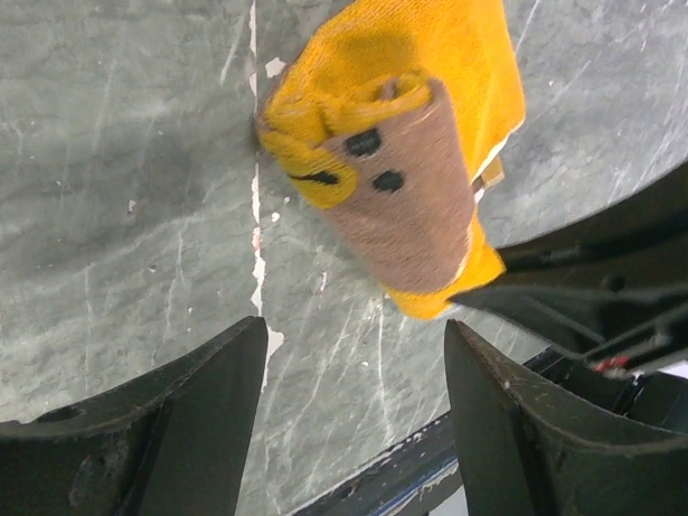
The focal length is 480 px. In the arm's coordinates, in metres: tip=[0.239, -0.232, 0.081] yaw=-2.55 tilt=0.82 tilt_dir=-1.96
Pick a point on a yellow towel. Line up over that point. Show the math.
Yellow towel: pixel (390, 112)
Going straight down, the gripper lands at: (234, 246)
Error right in the picture ≈ 0.033 m
Error up in the picture ≈ 0.057 m
Picture right, in the arm's axes = (cos(yaw), sin(yaw)) = (cos(-2.55), sin(-2.55)) = (-0.830, -0.558)
Picture up, in the arm's axes = (-sin(yaw), cos(yaw)) = (0.558, -0.830)
Move = error right × picture right + error up × picture up = 0.033 × (-0.830, -0.558) + 0.057 × (0.558, -0.830) = (0.004, -0.066) m
Target = tip + move = (0.239, -0.232) + (0.004, -0.066) = (0.243, -0.298) m
Length of the move = √(0.004² + (-0.066)²) = 0.066 m
Lined up already (within 0.02 m)? 0.066 ≥ 0.02, so no
